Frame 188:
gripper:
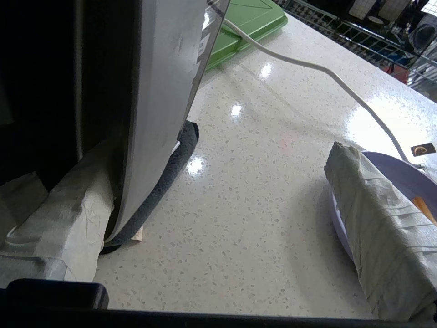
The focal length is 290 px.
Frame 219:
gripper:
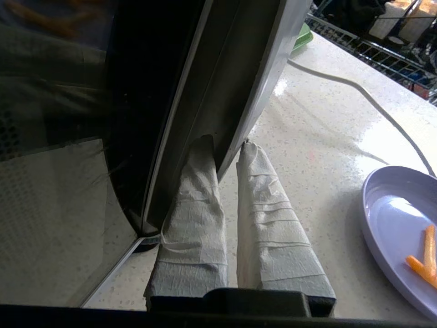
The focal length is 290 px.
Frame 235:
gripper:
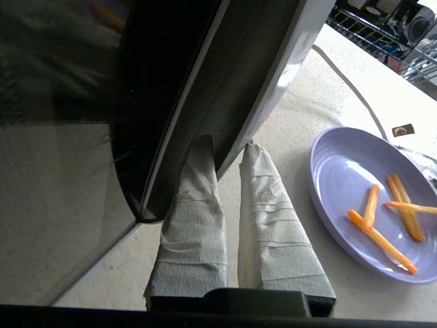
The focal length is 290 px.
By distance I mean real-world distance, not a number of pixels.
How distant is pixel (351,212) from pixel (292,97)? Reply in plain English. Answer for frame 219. Going straight from pixel (292,97) to pixel (351,212) covers 18.8 cm.
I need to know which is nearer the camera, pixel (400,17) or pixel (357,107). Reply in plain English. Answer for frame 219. In the depth comparison of pixel (400,17) and pixel (357,107), the closer one is pixel (357,107).
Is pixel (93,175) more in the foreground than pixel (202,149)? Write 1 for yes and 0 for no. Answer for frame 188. 1
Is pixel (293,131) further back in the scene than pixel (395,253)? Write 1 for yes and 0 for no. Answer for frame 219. 1
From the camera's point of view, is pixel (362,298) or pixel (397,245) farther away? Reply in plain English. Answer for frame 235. Seen from the camera, of pixel (397,245) and pixel (362,298) the further one is pixel (397,245).
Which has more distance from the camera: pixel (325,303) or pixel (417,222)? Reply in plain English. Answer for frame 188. Comparing how far pixel (417,222) and pixel (325,303) are from the camera, the farther is pixel (325,303).
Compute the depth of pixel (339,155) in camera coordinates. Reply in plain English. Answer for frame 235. Seen from the camera, pixel (339,155) lies at a depth of 40.1 cm.
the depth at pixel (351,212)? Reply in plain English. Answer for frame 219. Pixel (351,212) is at a depth of 34.9 cm.
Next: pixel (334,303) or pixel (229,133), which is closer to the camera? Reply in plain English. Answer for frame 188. Of pixel (334,303) and pixel (229,133), the lower depth value goes to pixel (334,303).
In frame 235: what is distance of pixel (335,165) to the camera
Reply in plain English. Along the camera's viewing axis, pixel (335,165) is 39.1 cm out.
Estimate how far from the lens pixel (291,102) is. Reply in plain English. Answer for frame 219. Pixel (291,102) has a depth from the camera of 43.7 cm.
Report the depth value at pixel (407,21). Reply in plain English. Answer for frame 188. From where the picture was taken, pixel (407,21) is about 92.3 cm away.
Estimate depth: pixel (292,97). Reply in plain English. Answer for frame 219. Pixel (292,97) sits 44.4 cm from the camera.
